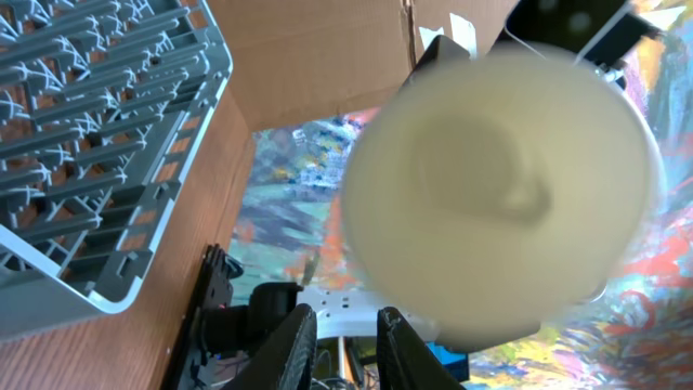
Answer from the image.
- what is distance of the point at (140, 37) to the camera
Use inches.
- Maybe 17.6 in.
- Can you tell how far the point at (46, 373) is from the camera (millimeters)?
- It's roughly 308 mm from the lens.
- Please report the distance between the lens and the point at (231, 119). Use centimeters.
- Around 78.2 cm.
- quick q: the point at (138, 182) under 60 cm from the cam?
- Yes
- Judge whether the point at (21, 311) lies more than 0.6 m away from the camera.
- No
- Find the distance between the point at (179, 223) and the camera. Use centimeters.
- Maybe 53.9 cm.
